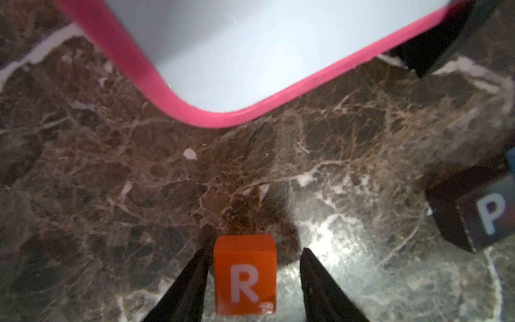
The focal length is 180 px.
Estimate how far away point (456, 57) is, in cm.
9.3
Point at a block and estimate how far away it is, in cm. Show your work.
Location: (245, 255)
Edges: (214, 275), (276, 274)
Span in the image = sqrt((276 - 214)**2 + (275 - 274)**2) = 62 px
Physical span ~ 2.8 cm
Depth = focal length * physical span / span in the image = 180 * 2.8 / 62 = 8.1 cm
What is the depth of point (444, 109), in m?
0.096
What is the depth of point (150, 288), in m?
0.098
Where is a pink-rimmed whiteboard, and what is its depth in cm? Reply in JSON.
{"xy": [219, 68], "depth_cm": 4.7}
